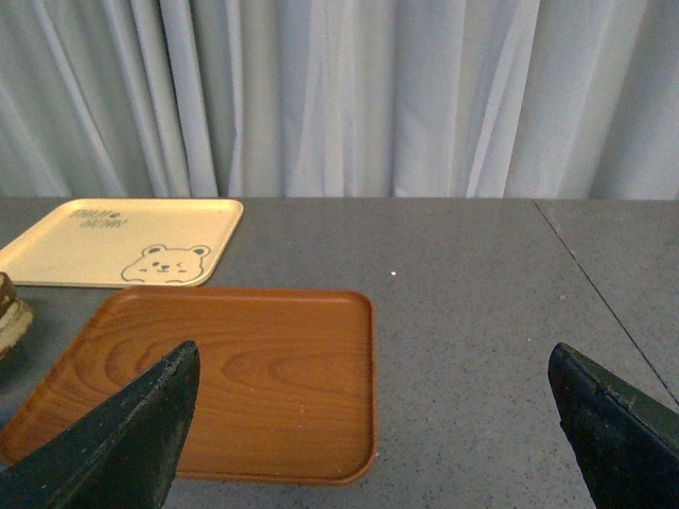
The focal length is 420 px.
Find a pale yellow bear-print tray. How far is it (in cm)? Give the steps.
Pixel: (117, 243)
Endpoints: (12, 242), (227, 242)
Apparent size = 227 - 12 = 215 px
Actual size ≈ 31.2 cm
Depth = focal length × actual size / apparent size = 420 × 31.2 / 215 = 60.9 cm
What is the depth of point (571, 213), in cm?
66.6
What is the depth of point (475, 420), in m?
0.357
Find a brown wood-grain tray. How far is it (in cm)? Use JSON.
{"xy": [286, 413], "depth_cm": 36.4}
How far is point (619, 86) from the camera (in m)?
0.619
